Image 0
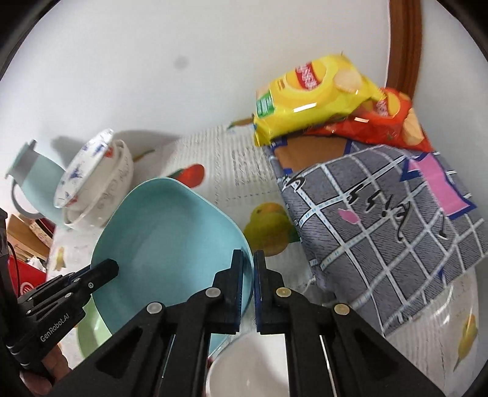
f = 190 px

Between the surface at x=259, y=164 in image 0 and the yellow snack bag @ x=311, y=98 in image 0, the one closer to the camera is the yellow snack bag @ x=311, y=98 in image 0.
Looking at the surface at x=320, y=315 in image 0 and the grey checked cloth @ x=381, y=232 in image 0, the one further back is the grey checked cloth @ x=381, y=232 in image 0.
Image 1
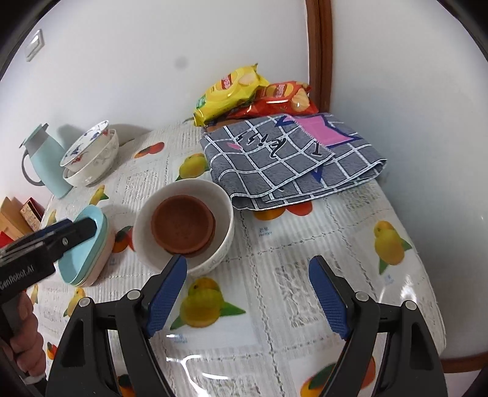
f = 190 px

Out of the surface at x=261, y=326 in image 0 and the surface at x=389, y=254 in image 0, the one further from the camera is the surface at x=389, y=254 in image 0.
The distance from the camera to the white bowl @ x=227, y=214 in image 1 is 20.0 centimeters.
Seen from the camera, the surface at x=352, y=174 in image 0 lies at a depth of 17.1 centimeters.
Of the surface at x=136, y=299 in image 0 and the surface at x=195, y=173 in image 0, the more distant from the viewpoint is the surface at x=195, y=173 in image 0.
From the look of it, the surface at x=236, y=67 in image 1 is 40.5 centimeters from the camera.
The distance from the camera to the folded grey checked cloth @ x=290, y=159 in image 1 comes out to 27.1 centimeters.
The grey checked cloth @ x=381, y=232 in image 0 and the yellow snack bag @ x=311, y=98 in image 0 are 17.4 centimeters apart.
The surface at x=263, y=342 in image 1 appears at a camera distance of 15.7 centimeters.
